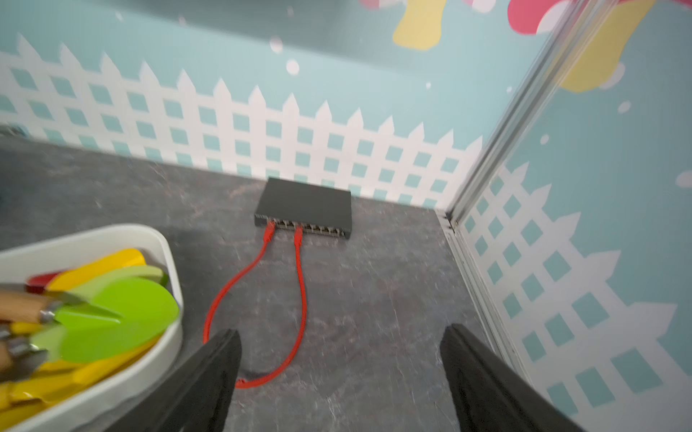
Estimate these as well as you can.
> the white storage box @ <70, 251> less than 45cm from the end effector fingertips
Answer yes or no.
yes
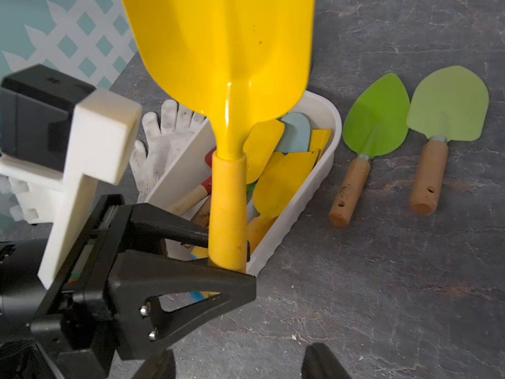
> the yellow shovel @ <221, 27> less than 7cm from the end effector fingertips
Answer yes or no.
no
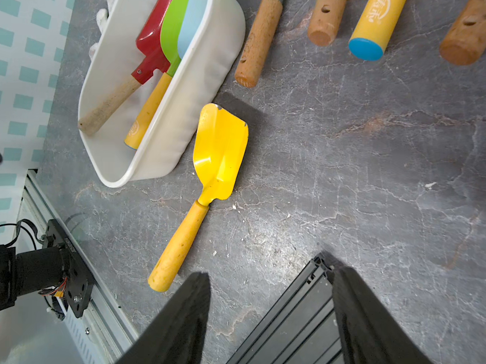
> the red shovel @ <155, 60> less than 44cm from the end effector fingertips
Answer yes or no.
yes
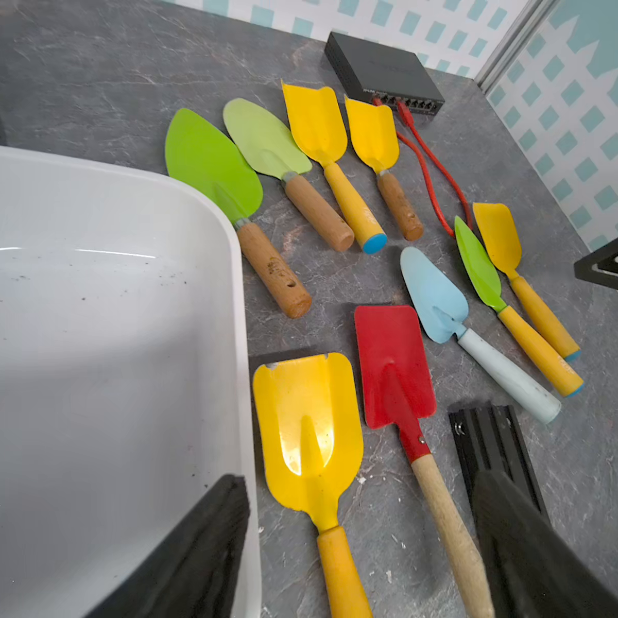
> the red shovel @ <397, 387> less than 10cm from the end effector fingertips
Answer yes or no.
no
